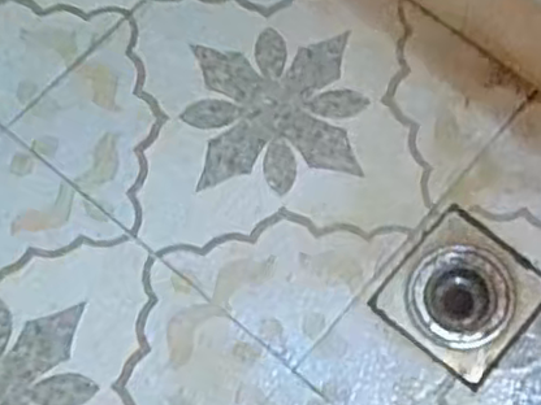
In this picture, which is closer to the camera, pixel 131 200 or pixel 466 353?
pixel 466 353

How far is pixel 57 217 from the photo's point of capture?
0.646m

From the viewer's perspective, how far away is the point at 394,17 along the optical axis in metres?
0.683

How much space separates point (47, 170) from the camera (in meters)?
0.657

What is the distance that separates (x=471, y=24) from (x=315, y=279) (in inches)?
9.40

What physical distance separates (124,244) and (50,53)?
0.565 feet

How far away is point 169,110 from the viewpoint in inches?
26.37

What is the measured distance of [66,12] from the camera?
0.709m

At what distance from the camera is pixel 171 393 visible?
593mm

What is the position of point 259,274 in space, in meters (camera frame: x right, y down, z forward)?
(-0.007, 0.054, 0.619)

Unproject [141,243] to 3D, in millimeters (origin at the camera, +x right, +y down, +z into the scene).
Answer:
(-95, 31, 636)

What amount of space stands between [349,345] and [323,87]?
20.8 cm

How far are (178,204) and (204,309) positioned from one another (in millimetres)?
85

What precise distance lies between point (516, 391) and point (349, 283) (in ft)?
0.472

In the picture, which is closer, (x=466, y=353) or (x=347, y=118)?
(x=466, y=353)

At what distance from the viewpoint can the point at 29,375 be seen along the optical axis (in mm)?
607

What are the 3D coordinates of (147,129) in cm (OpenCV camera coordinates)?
(-9.3, -5.6, 66.7)

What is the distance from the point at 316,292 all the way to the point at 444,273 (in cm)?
9.7

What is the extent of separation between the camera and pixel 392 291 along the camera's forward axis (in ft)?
2.001

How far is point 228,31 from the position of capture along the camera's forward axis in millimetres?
693
